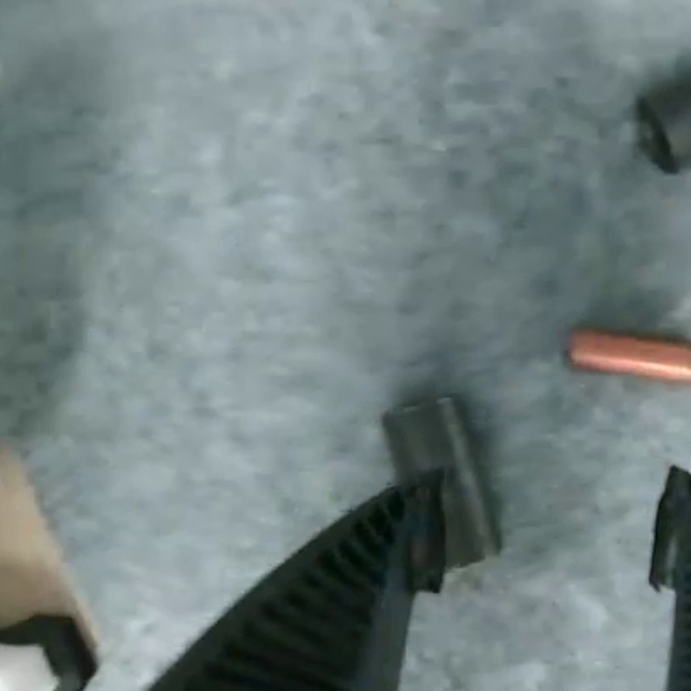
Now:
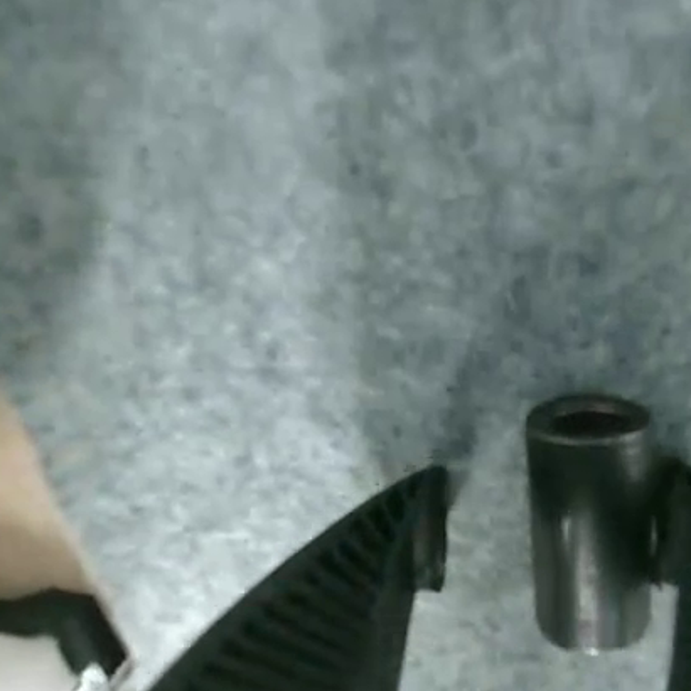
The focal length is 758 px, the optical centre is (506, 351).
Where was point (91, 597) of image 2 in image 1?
[72, 619]
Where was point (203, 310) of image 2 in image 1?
[153, 373]
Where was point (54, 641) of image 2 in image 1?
[37, 652]
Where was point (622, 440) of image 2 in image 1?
[439, 403]
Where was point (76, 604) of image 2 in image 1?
[55, 623]
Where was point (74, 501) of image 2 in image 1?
[61, 527]
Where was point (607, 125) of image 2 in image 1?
[409, 221]
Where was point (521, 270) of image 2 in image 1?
[367, 318]
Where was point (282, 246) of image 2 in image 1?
[206, 322]
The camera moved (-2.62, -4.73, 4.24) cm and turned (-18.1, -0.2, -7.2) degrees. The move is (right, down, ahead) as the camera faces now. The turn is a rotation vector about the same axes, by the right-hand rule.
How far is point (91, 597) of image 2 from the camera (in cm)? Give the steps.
Same point in image 1: (72, 619)
Lens distortion: small
Corrected for the turn = (72, 619) rotated by (18.1, 0.2, 7.2) degrees = (82, 317)
Shift in y = 317 - 597 = -280 px
Pixels from centre = 317 - 351 = -34 px
Depth = (focal length · move down - pixels from centre · move ahead) / shift = (758 · (-4.73) - (-34) · 4.24) / (-280) = (-3585.34 - (-144.16)) / (-280) = -3441.18 / (-280) = 12.3 cm
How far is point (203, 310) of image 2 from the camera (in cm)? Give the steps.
Same point in image 1: (153, 373)
Lens distortion: small
Corrected for the turn = (153, 373) rotated by (18.1, 0.2, 7.2) degrees = (154, 80)
Shift in y = 80 - 310 = -230 px
Pixels from centre = 80 - 351 = -271 px
Depth = (focal length · move down - pixels from centre · move ahead) / shift = (758 · (-4.73) - (-271) · 4.24) / (-230) = (-3585.34 - (-1149.04)) / (-230) = -2436.3 / (-230) = 10.6 cm
